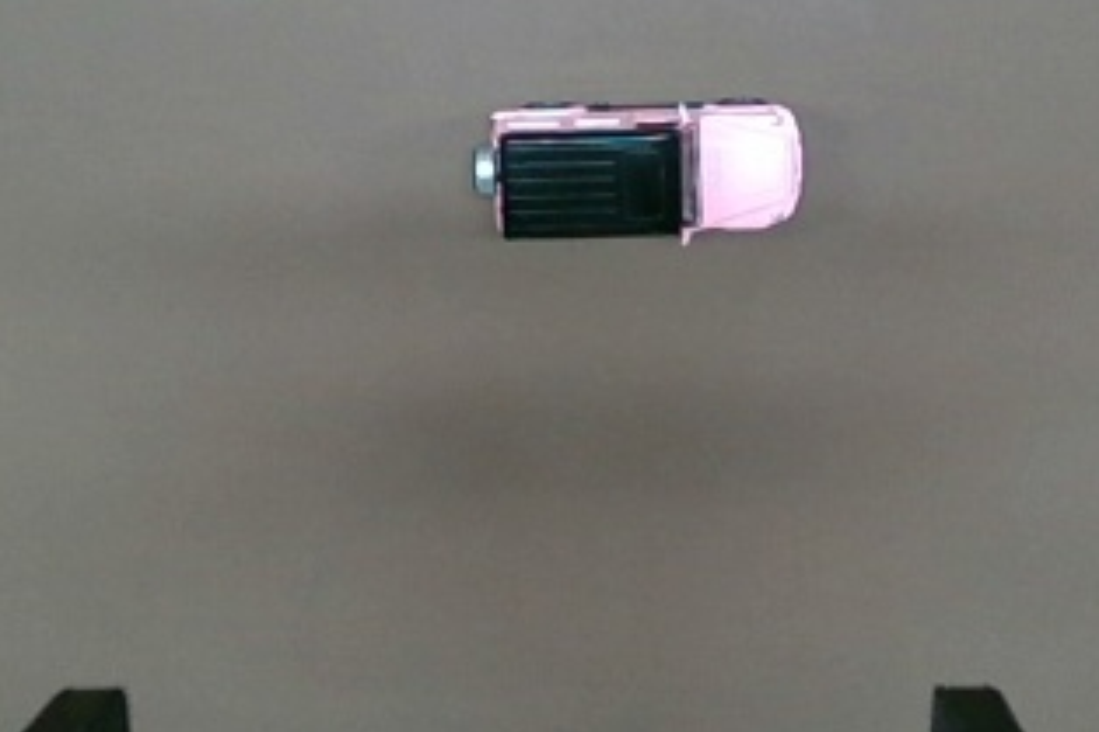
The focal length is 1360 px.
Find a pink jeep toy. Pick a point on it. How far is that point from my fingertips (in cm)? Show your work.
Where the fingertips would meet: at (534, 714), depth ≈ 16.4 cm
Pink jeep toy: at (565, 169), depth ≈ 53.0 cm
Forward = object depth - fingertip depth = 53.0 - 16.4 = 36.6 cm
Right of the fingertips ≈ -1.1 cm
Down from the fingertips ≈ -7.4 cm
Distance = √(forward² + right² + down²) = √(36.6² + (-1.1)² + (-7.4)²) = 37.4 cm
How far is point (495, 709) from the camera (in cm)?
62.1
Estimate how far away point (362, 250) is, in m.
0.578
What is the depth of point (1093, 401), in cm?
58.9
